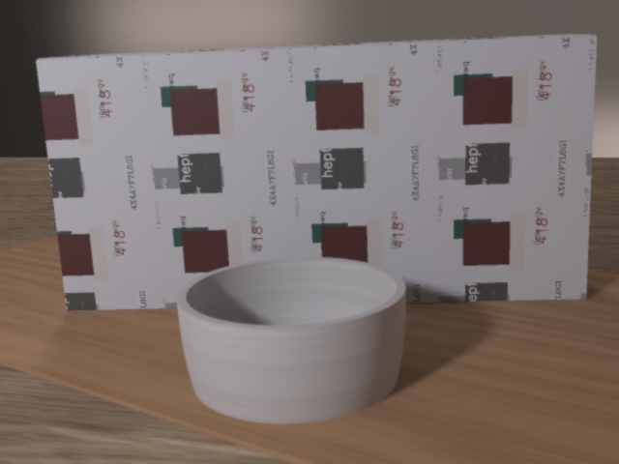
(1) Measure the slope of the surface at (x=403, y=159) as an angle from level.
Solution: 90 deg
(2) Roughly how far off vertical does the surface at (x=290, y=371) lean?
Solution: 4 deg
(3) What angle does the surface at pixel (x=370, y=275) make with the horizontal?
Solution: 89 deg
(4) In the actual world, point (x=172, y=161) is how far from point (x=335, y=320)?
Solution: 6 inches
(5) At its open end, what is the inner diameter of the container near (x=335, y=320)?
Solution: 3 inches
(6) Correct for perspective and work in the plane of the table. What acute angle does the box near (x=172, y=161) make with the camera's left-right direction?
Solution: 3 deg
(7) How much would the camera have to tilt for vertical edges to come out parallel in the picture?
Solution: 14 deg
